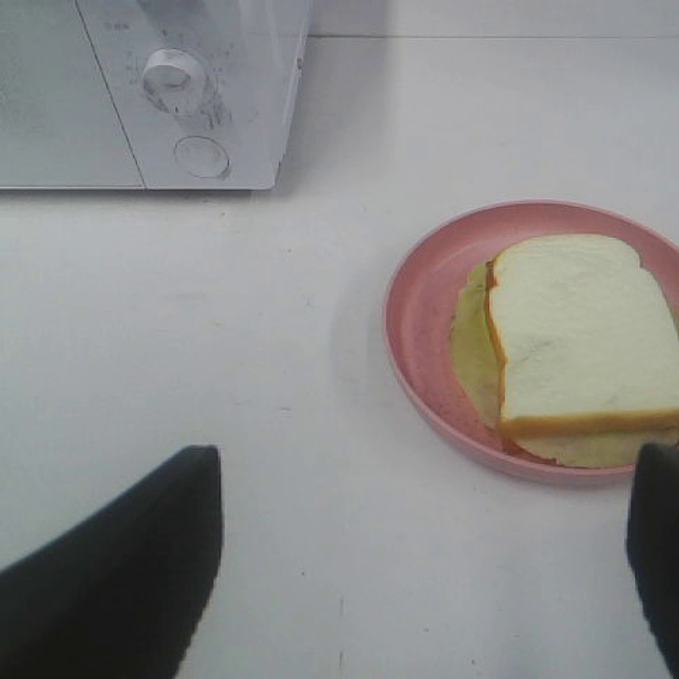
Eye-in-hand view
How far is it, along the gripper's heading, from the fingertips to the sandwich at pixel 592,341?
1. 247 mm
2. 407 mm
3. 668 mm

1. 247 mm

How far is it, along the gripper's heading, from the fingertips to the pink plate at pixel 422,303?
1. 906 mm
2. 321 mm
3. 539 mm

2. 321 mm

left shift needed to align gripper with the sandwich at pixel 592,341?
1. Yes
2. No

2. No

